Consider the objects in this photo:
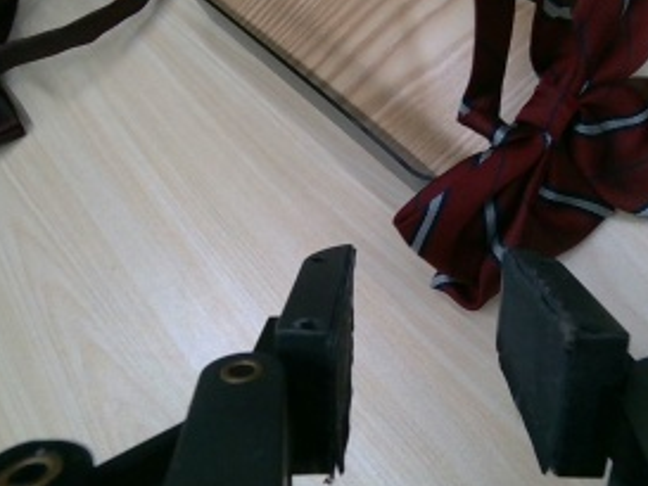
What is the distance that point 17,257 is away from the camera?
0.948 ft

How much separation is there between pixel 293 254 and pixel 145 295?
0.076 m

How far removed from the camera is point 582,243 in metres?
0.191

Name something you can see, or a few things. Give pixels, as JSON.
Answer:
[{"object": "striped bow tie", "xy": [587, 155]}]

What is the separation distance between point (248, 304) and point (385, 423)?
0.080 m

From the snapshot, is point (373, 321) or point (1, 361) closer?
point (373, 321)

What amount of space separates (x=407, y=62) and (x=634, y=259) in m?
0.127

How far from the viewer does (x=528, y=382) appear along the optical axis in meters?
0.084

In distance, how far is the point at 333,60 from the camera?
0.245 metres

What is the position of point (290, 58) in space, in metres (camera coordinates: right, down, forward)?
(-0.015, -0.090, 0.255)

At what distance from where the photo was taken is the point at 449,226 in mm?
164

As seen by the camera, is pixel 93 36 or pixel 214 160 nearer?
pixel 214 160

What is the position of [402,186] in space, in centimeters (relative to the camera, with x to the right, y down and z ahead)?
(3.5, -2.5, 22.5)

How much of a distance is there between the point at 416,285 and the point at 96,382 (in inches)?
6.09

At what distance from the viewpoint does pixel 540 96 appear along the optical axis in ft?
0.558

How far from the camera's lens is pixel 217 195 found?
0.843 feet

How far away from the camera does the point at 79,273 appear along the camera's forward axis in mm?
271

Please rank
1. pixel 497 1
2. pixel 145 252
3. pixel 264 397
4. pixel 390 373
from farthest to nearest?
pixel 145 252 → pixel 390 373 → pixel 497 1 → pixel 264 397
